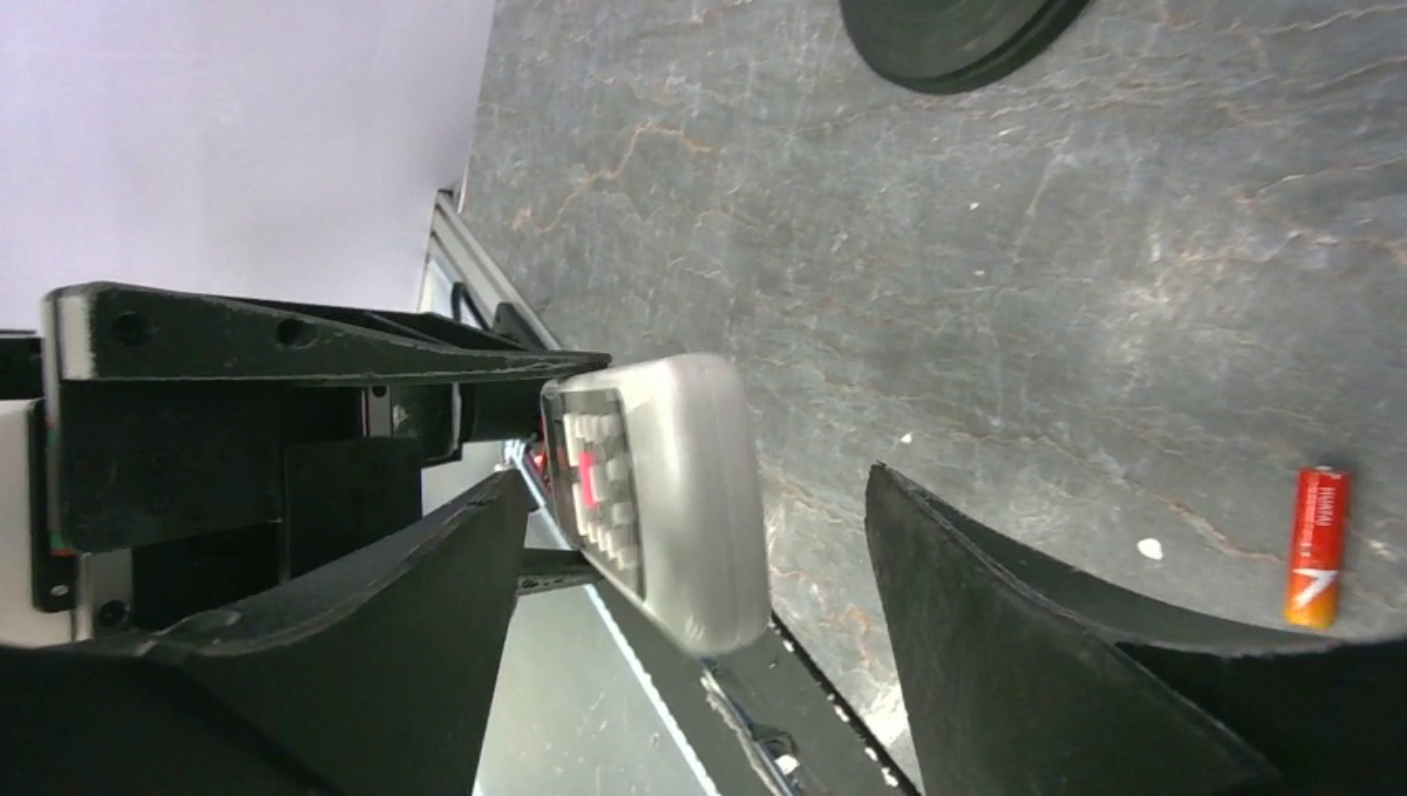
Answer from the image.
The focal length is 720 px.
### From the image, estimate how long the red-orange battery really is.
It measures roughly 43 mm.

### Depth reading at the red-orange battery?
189 mm.

